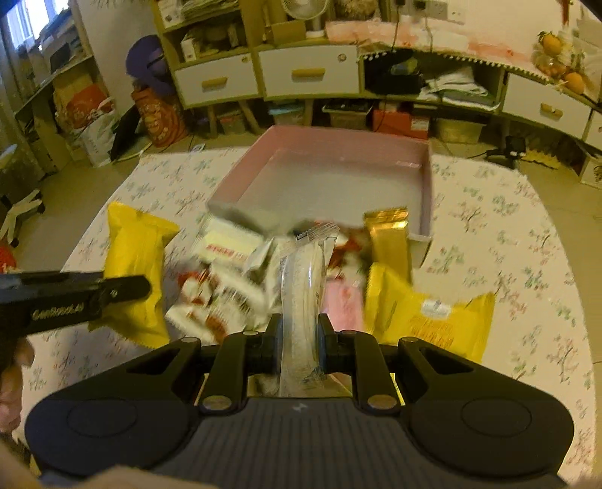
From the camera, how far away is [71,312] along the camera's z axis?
0.109 metres

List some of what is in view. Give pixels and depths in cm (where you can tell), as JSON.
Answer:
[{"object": "clear wrapped snack bar", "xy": [303, 292]}, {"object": "yellow packet", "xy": [428, 320], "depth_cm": 19.7}, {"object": "gold packet", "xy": [388, 241], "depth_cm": 24.3}]

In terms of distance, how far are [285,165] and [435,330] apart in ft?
1.080

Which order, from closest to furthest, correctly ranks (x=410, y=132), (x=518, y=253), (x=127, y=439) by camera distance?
(x=127, y=439) → (x=518, y=253) → (x=410, y=132)

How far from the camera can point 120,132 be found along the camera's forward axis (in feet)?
3.919

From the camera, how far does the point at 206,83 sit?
96.2 cm

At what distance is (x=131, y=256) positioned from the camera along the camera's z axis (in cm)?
19.8

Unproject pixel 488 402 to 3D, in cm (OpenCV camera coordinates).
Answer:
(4.4, 3.4, 4.8)

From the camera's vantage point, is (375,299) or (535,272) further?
(535,272)

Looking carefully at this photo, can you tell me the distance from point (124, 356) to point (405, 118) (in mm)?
1117

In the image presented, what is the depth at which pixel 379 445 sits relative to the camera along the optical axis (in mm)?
42

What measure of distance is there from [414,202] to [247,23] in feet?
3.103

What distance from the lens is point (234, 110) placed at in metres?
1.104

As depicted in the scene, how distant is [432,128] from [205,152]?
3.027 ft

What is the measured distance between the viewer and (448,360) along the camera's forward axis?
72 mm

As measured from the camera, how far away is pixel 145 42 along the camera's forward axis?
0.860 meters

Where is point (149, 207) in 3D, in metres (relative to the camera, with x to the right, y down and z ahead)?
(-0.251, -0.083, 0.422)

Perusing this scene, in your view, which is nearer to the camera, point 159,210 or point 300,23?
point 159,210
